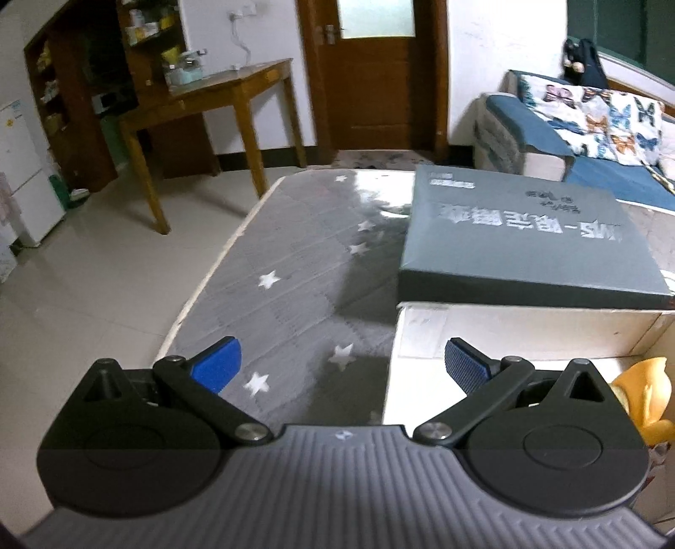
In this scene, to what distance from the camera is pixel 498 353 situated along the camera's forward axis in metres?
0.22

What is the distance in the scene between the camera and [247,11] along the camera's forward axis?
1.41 m

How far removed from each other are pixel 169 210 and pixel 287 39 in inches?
53.78

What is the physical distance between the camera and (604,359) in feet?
0.67

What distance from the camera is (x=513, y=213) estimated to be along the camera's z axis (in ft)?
0.89

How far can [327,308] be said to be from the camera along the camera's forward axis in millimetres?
295

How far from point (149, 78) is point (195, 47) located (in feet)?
2.16

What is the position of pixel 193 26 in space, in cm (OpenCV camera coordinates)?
(-101.1, -158.7, 146.7)

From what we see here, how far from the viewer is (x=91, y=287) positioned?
1388mm

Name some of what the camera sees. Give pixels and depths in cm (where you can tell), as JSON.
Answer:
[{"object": "open white box", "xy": [523, 334], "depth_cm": 20.6}, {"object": "yellow plush toy", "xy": [646, 397]}, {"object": "flat grey-blue lid", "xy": [523, 241], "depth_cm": 23.8}, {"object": "wooden side table", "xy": [211, 101], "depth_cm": 112.2}]

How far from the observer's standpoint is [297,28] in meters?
1.48

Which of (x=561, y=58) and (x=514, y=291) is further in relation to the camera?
(x=561, y=58)

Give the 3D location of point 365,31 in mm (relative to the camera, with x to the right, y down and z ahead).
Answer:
(142, -1529, 1656)

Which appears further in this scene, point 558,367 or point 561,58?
point 561,58

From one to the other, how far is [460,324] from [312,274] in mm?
173

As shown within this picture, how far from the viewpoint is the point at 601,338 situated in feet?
0.64

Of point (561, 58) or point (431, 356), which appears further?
point (561, 58)

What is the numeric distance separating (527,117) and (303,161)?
1423mm
